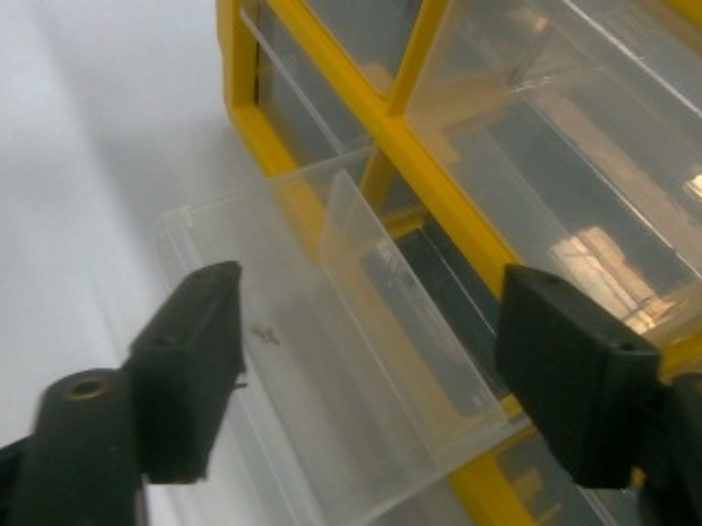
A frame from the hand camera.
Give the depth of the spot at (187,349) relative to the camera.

6.7cm.

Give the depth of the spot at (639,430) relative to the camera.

7.5cm.

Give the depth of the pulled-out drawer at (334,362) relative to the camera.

25.6cm.

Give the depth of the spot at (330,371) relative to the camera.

25.4cm.

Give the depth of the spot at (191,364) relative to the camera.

6.8cm.

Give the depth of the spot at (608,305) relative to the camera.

13.8cm.

